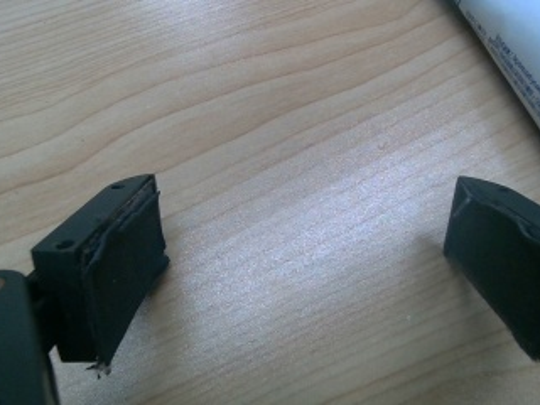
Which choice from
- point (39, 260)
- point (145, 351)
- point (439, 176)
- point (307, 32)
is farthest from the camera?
point (307, 32)

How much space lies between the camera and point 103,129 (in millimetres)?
122

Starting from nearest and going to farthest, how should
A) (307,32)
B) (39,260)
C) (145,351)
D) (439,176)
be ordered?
(39,260) < (145,351) < (439,176) < (307,32)

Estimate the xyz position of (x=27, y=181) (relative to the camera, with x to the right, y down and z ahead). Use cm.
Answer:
(-7.4, -0.6, 11.4)

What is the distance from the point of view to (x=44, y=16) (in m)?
0.144

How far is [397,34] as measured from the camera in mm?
139

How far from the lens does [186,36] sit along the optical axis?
139 millimetres

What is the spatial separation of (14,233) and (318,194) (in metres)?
0.089

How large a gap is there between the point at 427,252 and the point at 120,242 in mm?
81

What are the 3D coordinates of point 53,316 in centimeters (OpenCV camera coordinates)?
(-3.8, 2.0, 6.5)

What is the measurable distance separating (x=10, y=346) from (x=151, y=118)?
86 mm

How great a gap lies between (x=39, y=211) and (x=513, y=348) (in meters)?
0.137

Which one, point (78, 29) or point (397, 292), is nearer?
point (397, 292)

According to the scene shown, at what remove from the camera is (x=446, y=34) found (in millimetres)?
140

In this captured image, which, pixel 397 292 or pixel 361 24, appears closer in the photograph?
pixel 397 292

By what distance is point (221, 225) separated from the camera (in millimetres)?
107

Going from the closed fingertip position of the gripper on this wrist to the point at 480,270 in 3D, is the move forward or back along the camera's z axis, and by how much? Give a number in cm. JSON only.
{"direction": "back", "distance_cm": 3.1}

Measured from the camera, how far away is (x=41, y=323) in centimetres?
6.3

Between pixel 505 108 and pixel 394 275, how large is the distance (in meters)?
0.075

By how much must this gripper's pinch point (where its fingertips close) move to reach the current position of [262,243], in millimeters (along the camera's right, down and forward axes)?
(-16, 10, -6)

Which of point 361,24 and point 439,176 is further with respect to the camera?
point 361,24

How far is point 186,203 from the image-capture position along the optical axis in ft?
0.362

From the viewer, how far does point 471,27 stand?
14.1 centimetres

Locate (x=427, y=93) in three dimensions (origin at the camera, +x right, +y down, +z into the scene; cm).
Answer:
(5.6, -3.8, 12.7)

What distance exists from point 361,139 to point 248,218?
46mm

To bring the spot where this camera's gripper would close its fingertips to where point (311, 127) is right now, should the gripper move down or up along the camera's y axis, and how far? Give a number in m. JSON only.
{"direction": "up", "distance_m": 0.027}

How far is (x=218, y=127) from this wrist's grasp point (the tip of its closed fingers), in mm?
42
